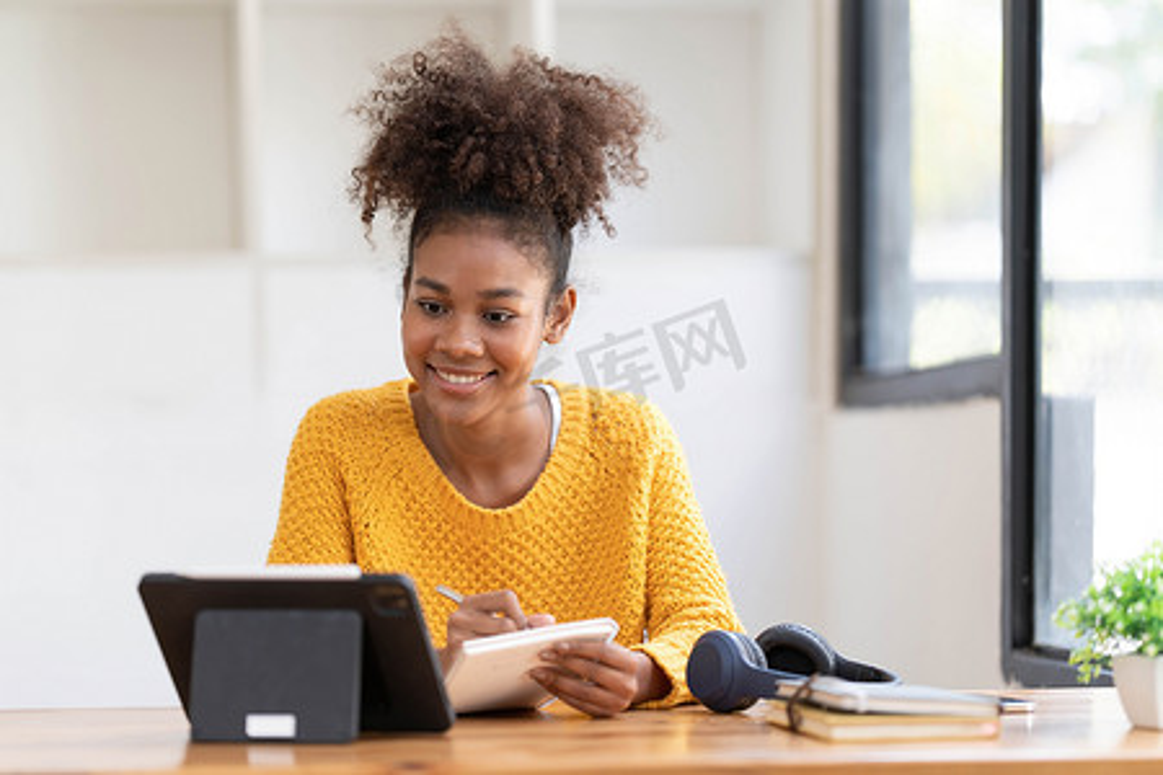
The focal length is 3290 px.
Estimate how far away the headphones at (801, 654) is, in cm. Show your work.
Endpoints: (697, 702), (879, 667)
Real span: about 14.8 cm
Span in pixels = sqrt((879 - 697)^2 + (702 - 667)^2) = 185 px
Depth = focal length * real span / span in pixels = 3290 * 14.8 / 185 = 263.2 cm
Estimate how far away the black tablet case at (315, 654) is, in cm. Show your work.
Endpoints: (162, 658), (434, 650)
Real span: about 20.2 cm
Span in pixels = sqrt((434 - 162)^2 + (658 - 650)^2) = 272 px
Depth = focal length * real span / span in pixels = 3290 * 20.2 / 272 = 244.3 cm
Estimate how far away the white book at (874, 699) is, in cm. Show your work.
Endpoints: (777, 689), (999, 710)
Real span: about 16.7 cm
Span in pixels = sqrt((999 - 777)^2 + (710 - 689)^2) = 223 px
Depth = focal length * real span / span in pixels = 3290 * 16.7 / 223 = 246.4 cm
